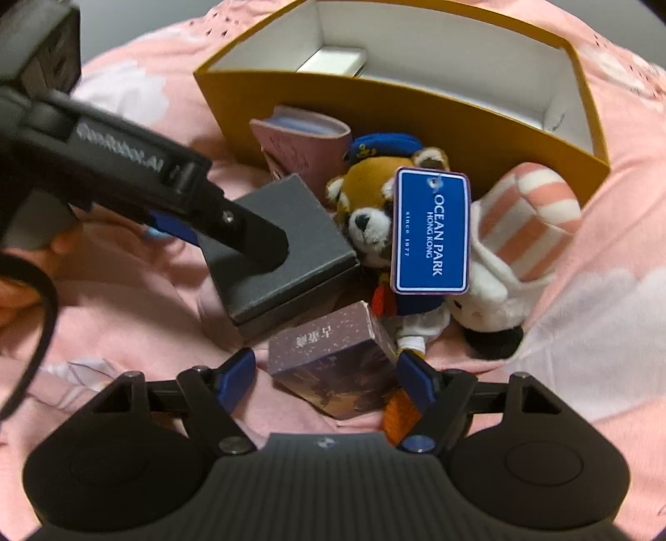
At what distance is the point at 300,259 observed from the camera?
15.2 cm

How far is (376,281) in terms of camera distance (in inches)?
6.68

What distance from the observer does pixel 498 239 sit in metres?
0.14

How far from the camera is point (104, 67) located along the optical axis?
24.1 centimetres

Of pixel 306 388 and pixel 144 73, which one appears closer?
pixel 306 388

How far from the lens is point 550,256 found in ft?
0.41

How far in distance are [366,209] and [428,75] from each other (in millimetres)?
281

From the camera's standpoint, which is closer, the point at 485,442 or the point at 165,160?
the point at 485,442

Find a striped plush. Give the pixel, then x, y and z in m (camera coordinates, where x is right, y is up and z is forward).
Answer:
(520,232), at (0.089, 0.023, 0.125)

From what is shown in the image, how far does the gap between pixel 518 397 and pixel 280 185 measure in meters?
0.16

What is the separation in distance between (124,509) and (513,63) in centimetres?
40.6

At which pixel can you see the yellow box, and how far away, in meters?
[416, 112], 0.149 meters

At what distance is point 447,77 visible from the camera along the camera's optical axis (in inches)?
11.52

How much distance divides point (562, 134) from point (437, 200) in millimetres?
183

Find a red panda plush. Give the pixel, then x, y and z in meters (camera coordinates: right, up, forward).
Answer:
[370, 207], at (0.020, 0.036, 0.149)

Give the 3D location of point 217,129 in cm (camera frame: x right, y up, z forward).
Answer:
(-10.4, 14.1, 25.3)

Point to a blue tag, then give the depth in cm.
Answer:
(433, 232), 13.9 cm

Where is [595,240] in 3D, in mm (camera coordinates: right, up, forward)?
(168, 25, 142)

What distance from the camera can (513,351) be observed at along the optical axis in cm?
16.1

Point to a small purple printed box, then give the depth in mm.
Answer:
(333, 362), 125 mm

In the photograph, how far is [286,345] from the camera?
0.439ft

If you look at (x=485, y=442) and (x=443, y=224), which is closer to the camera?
(x=485, y=442)
